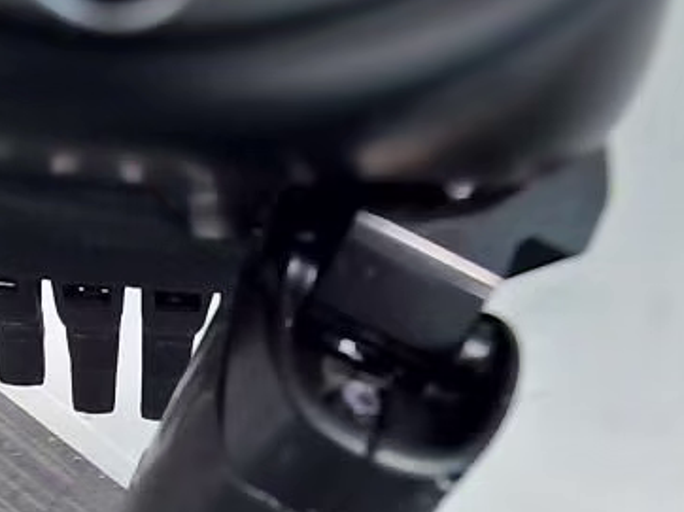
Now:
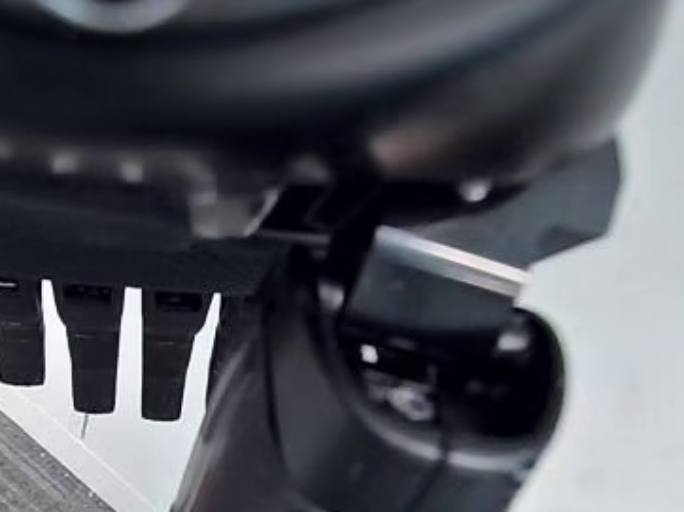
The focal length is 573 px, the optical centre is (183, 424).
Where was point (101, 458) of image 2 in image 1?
[112, 442]
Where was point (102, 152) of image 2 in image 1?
on the gripper
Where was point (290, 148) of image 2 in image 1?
on the gripper
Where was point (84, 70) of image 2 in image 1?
on the gripper
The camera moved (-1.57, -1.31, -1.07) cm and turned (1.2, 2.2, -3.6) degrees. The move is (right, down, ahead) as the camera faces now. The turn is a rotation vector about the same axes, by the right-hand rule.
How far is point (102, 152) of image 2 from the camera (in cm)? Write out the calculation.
Match in image 1: it moves with the camera, so can't triangulate
Depth ≈ 5.2 cm
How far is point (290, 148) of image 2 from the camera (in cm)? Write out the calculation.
Match in image 1: it moves with the camera, so can't triangulate
Depth ≈ 5.3 cm
